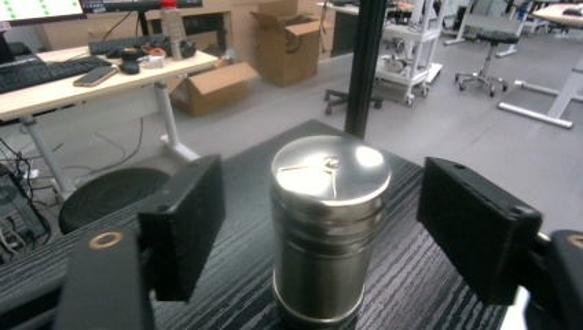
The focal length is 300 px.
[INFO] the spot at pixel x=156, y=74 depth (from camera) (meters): 1.1
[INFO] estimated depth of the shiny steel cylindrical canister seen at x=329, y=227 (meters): 0.1
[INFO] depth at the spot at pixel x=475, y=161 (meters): 1.8
